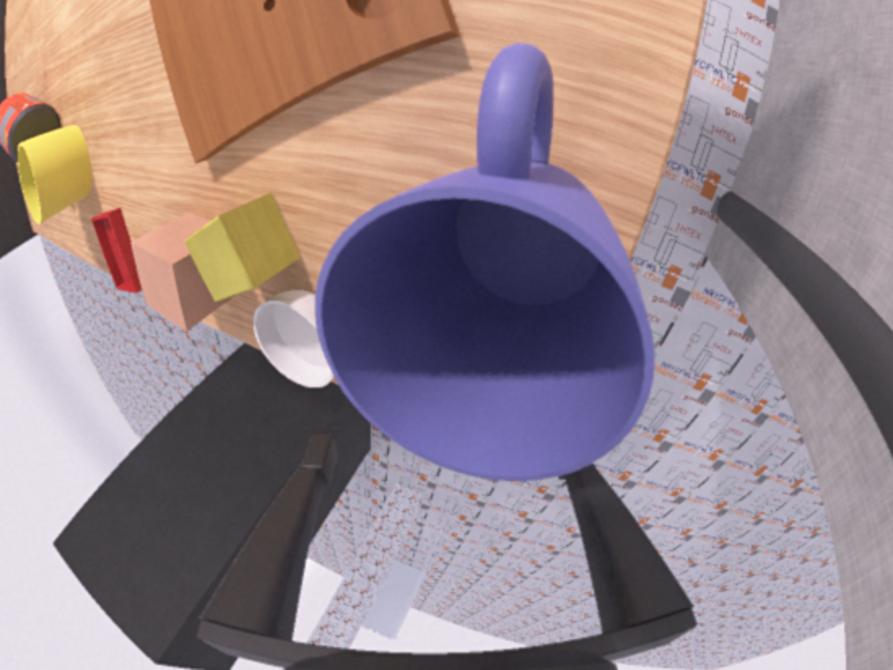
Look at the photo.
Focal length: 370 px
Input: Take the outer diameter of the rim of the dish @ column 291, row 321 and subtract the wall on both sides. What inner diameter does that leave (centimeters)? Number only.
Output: 5.4
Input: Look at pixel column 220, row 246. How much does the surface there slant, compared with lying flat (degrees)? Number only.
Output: 2
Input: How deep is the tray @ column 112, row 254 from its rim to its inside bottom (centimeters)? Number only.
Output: 1.0
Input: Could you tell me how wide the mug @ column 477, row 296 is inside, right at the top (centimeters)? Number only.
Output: 6.7
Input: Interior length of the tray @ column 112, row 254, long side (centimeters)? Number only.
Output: 7.2
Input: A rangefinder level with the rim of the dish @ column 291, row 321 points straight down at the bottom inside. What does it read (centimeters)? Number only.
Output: 1.5
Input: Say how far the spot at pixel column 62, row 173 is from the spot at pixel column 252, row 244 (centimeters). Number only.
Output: 26.0
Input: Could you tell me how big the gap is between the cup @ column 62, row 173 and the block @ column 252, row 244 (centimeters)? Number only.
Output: 21.7
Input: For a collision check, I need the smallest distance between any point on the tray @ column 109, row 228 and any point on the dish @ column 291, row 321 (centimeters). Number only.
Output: 17.3
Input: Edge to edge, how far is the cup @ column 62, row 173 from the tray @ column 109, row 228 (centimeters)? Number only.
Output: 2.9
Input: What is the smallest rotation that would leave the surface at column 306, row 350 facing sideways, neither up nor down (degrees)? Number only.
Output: 89
